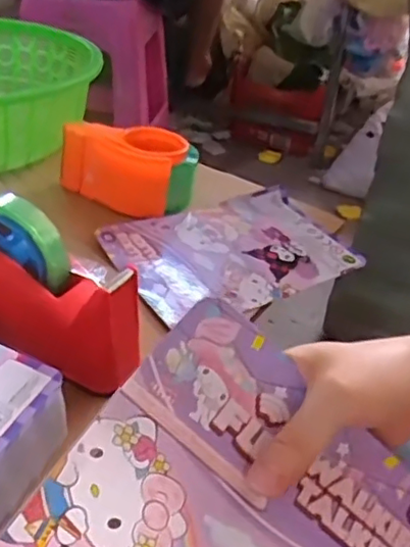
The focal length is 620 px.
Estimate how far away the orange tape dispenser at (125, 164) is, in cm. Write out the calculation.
Edges: (61, 151), (190, 151)
True size ≈ 14.9 cm
Size in pixels = 190 − 61 = 129 px
Distance = focal length × true size ÷ size in pixels = 620 × 14.9 ÷ 129 = 71.6 cm
